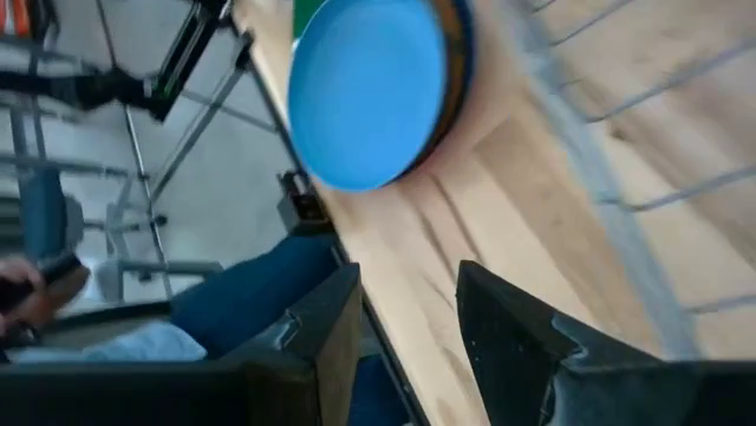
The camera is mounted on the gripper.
To center on the blue plate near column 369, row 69, the arm must translate left.
In the camera picture, the jaws need to travel toward the blue plate by going up.
Projected onto the approach axis, the distance from the fingertips to the blue plate comes to 31.0cm.
